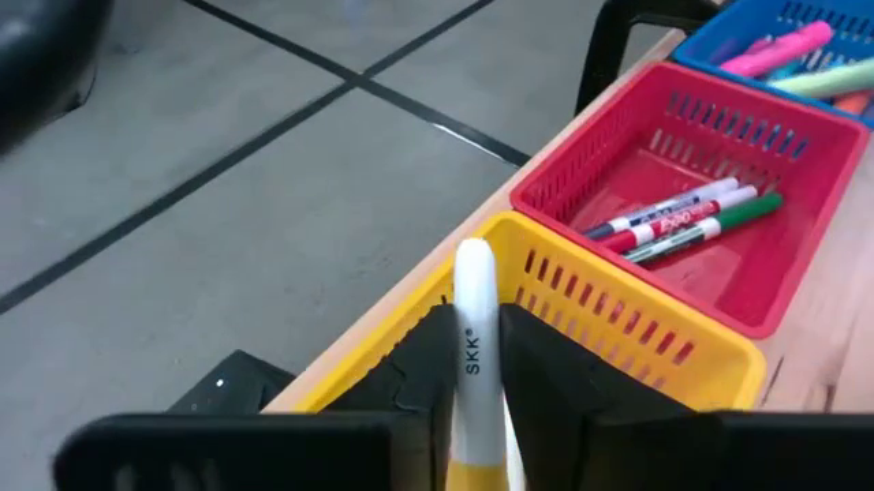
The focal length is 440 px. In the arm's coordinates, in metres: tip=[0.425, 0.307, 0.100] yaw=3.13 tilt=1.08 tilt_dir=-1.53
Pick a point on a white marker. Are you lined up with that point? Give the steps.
White marker: pixel (474, 307)
Spot straight below the gripper: (480, 326)
Gap right in the image ≈ -0.001 m
Gap up in the image ≈ 0.000 m
Image right, in the arm's axes = (cos(yaw), sin(yaw)) = (cos(3.13), sin(3.13)) = (-1.000, 0.012)
Image up, in the arm's axes = (-sin(yaw), cos(yaw)) = (-0.012, -1.000)
Move = gap right × image right + gap up × image up = -0.001 × (-1.000, 0.012) + 0.000 × (-0.012, -1.000) = (0.001, 0.000) m
Target = tip + move = (0.425, 0.307) + (0.001, 0.000) = (0.426, 0.307) m
Distance to move = √(0.001² + 0.000²) = 0.001 m
Lined up (within 0.02 m)? 0.001 < 0.02, so yes
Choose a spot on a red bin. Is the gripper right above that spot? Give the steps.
Red bin: pixel (698, 269)
Spot straight below the gripper: (480, 326)
Gap right in the image ≈ 0.118 m
Gap up in the image ≈ 0.090 m
Image right, in the arm's axes = (cos(yaw), sin(yaw)) = (cos(3.13), sin(3.13)) = (-1.000, 0.012)
Image up, in the arm's axes = (-sin(yaw), cos(yaw)) = (-0.012, -1.000)
Move = gap right × image right + gap up × image up = 0.118 × (-1.000, 0.012) + 0.090 × (-0.012, -1.000) = (-0.119, -0.089) m
Target = tip + move = (0.425, 0.307) + (-0.119, -0.089) = (0.306, 0.218) m
Distance to move = √((-0.119)² + (-0.089)²) = 0.149 m
Lined up (within 0.02 m)? 0.149 ≥ 0.02, so no
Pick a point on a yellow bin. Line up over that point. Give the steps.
Yellow bin: pixel (622, 321)
Spot straight below the gripper: (480, 326)
Gap right in the image ≈ 0.058 m
Gap up in the image ≈ 0.040 m
Image right, in the arm's axes = (cos(yaw), sin(yaw)) = (cos(3.13), sin(3.13)) = (-1.000, 0.012)
Image up, in the arm's axes = (-sin(yaw), cos(yaw)) = (-0.012, -1.000)
Move = gap right × image right + gap up × image up = 0.058 × (-1.000, 0.012) + 0.040 × (-0.012, -1.000) = (-0.058, -0.039) m
Target = tip + move = (0.425, 0.307) + (-0.058, -0.039) = (0.367, 0.268) m
Distance to move = √((-0.058)² + (-0.039)²) = 0.070 m
Lined up before the move (within 0.02 m)? 0.070 ≥ 0.02, so no
